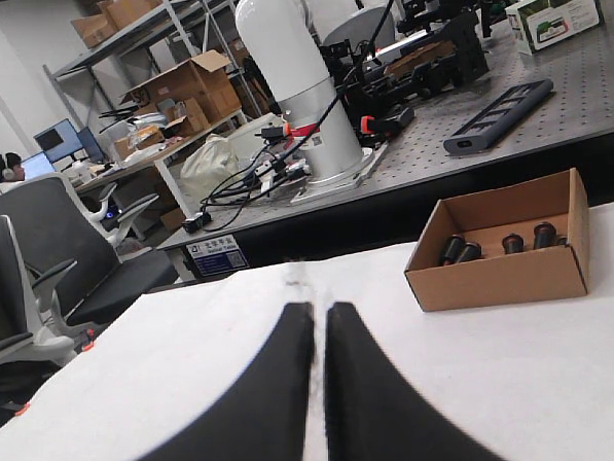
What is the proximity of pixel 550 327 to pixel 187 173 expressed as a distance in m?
3.28

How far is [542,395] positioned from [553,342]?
54 millimetres

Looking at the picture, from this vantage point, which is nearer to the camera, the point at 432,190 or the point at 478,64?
the point at 432,190

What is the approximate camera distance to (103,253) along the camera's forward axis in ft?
8.37

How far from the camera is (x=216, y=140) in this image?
345.6cm

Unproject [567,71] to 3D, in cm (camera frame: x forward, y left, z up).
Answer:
(79.9, -42.0, 25.7)

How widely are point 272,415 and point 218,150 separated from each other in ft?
11.39

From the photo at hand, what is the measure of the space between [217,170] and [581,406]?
3210 mm

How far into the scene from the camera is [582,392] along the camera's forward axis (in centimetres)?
34.0

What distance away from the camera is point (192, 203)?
11.748ft

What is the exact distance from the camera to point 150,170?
158.40 inches

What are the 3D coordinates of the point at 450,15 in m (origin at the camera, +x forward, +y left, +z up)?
(1.206, -0.351, 0.523)

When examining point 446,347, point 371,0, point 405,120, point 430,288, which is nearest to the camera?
point 446,347

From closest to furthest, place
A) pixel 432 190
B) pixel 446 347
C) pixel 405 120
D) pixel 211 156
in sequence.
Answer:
1. pixel 446 347
2. pixel 432 190
3. pixel 405 120
4. pixel 211 156

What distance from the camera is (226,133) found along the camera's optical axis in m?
3.98

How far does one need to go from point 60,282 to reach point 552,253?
87.94 inches

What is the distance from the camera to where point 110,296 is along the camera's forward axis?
7.050 ft

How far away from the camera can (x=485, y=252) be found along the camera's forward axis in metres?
0.54

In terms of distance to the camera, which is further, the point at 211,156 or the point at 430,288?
the point at 211,156

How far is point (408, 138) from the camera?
0.87 metres

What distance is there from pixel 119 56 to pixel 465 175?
4.94 metres

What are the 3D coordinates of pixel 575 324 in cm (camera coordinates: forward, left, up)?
(39.5, -20.9, -7.3)

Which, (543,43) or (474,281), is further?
(543,43)
